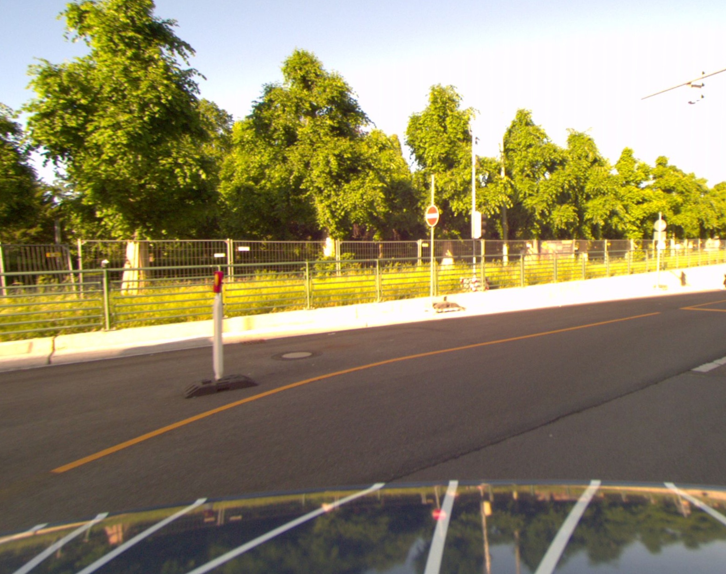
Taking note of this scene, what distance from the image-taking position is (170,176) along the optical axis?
14821mm

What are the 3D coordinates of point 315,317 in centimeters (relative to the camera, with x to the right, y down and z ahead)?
(-103, 75, 1119)

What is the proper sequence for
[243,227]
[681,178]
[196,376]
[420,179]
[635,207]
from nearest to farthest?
[196,376], [420,179], [243,227], [635,207], [681,178]

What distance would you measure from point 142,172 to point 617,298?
18077 millimetres

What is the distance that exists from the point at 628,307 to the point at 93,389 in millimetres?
15185

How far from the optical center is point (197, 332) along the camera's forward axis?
10116 millimetres

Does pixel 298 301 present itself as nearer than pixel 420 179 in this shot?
Yes

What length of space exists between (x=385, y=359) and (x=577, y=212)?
86.9 ft

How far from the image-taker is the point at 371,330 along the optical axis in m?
11.2

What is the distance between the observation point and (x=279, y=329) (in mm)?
10821

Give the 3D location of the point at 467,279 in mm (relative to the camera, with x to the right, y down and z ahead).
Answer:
(3947, -285, 14983)

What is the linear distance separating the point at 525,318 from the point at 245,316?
25.1 feet

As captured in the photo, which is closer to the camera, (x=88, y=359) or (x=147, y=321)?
(x=88, y=359)

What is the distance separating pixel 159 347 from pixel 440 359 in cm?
583

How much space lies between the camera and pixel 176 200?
708 inches

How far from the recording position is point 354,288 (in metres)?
13.5

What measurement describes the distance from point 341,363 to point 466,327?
4.48 meters

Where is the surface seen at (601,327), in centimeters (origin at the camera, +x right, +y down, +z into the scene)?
(611, 105, 973)

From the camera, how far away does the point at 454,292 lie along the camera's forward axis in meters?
13.3

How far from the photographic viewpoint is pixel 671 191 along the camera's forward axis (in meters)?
34.4

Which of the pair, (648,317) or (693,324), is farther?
(648,317)

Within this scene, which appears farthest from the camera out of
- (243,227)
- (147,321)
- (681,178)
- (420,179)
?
(681,178)

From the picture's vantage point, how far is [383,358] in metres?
7.89
